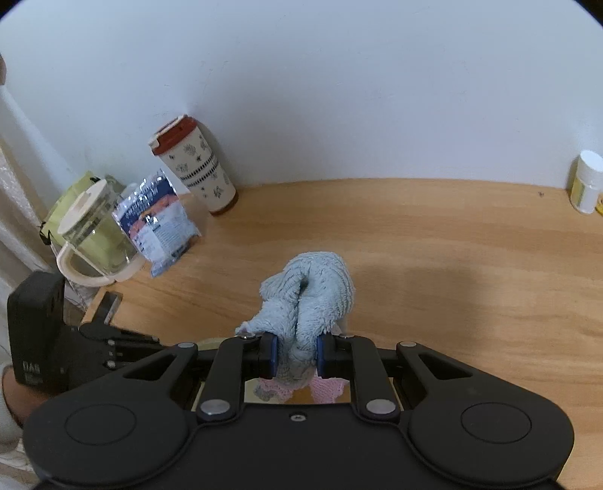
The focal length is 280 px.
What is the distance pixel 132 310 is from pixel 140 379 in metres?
0.47

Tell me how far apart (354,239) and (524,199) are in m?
0.23

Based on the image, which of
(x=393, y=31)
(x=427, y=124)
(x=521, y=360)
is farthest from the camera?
(x=427, y=124)

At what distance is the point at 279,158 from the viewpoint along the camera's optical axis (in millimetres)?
428

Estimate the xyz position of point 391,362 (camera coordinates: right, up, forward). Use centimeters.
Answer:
(3.0, -3.4, 8.6)

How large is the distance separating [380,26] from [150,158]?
556 mm

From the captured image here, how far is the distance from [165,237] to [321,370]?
1.424 feet

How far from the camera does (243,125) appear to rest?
393 millimetres

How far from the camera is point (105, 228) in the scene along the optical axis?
45.0cm

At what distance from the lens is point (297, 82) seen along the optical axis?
29.8 cm

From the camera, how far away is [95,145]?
1.936 ft

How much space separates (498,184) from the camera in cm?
28.4

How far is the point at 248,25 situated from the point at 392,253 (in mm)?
323

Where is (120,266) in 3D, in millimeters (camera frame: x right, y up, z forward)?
(-387, -13, 511)

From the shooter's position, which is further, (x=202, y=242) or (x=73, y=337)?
(x=202, y=242)

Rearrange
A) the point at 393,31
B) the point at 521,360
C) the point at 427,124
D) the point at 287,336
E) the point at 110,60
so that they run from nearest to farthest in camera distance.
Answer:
1. the point at 287,336
2. the point at 521,360
3. the point at 393,31
4. the point at 427,124
5. the point at 110,60

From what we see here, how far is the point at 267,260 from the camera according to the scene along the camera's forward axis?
14.73 inches

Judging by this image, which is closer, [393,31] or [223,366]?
[223,366]

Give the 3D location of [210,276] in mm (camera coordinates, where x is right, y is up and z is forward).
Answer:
(-135, -24, 404)

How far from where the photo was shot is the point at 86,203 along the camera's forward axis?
42.0cm

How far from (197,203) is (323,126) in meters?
0.35

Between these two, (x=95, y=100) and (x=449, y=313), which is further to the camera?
(x=95, y=100)

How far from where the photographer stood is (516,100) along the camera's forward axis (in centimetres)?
19.2
